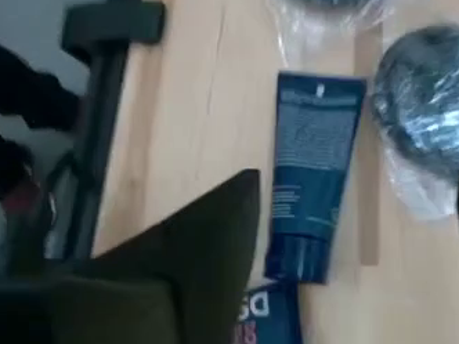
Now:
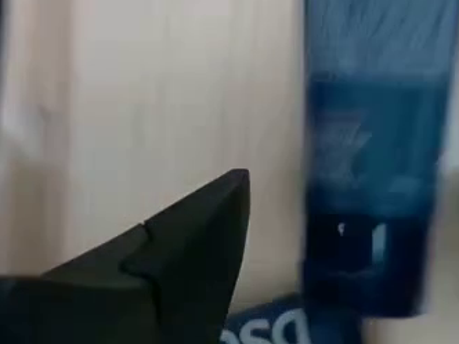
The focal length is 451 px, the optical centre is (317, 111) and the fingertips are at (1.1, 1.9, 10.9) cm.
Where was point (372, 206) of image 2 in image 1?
[300, 230]
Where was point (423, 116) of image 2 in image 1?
[330, 186]
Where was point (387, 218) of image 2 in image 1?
[307, 236]
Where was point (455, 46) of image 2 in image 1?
[351, 150]
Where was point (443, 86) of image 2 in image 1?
[343, 170]
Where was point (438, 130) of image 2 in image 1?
[338, 194]
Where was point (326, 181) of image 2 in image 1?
[279, 218]
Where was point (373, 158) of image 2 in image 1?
[303, 207]
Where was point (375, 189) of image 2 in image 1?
[302, 222]
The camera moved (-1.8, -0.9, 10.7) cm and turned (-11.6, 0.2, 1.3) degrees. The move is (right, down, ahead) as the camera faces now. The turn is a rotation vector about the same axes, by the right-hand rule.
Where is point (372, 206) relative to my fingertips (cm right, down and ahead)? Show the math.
Same point in image 1: (300, 230)
Lens distortion: small
Corrected for the turn = (300, 230) rotated by (11.6, -0.2, -1.3) degrees = (301, 136)
Shift in x = 301 − 372 = -71 px
Pixels from centre = 301 − 317 = -16 px
Depth = (focal length × move right − pixels from centre × move ahead) ÷ shift = (451 × (-1.8) − (-16) × 10.7) ÷ (-71) = (-811.8 − (-171.2)) ÷ (-71) = -640.6 ÷ (-71) = 9.0 cm
Right of the camera = (x − centre x) × depth ÷ focal length = (372 − 317) × 9.0 ÷ 451 = 1.1 cm
Down from the camera = (y − centre y) × depth ÷ focal length = (206 − 111) × 9.0 ÷ 451 = 1.9 cm
From the fingertips = (right, down, depth) − fingertips = (1.1, 1.9, 9.0) − (1.1, 1.9, 10.9) = (0.0, 0.0, -1.9) cm
Between the fingers? yes
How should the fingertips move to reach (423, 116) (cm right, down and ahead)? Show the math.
Same point in image 1: (330, 186)
Lens distortion: small
Corrected for the turn = (330, 186) rotated by (11.6, -0.2, -1.3) degrees = (329, 94)
Shift in x = 329 − 423 = -94 px
Pixels from centre = 329 − 317 = 12 px
Depth = (focal length × move right − pixels from centre × move ahead) ÷ shift = (451 × (-1.8) − 12 × 10.7) ÷ (-94) = (-811.8 − 128.4) ÷ (-94) = -940.2 ÷ (-94) = 10.0 cm
Right of the camera = (x − centre x) × depth ÷ focal length = (423 − 317) × 10.0 ÷ 451 = 2.4 cm
Down from the camera = (y − centre y) × depth ÷ focal length = (116 − 111) × 10.0 ÷ 451 = 0.1 cm
From the fingertips = (right, down, depth) − fingertips = (2.4, 0.1, 10.0) − (1.1, 1.9, 10.9) = (1.3, -1.8, -0.9) cm
Between the fingers? no
